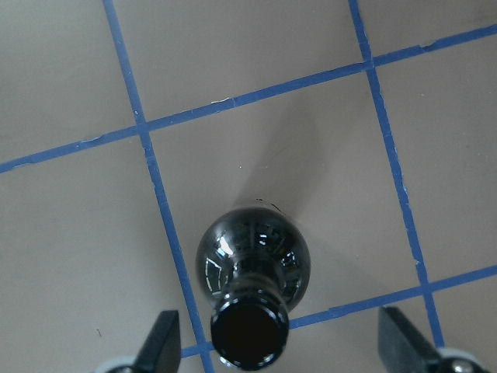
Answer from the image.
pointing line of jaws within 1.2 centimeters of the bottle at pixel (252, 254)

no

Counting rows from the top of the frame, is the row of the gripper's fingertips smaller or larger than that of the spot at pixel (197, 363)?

smaller

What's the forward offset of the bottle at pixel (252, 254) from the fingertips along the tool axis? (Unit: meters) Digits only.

0.032

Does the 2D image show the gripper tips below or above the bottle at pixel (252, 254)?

below

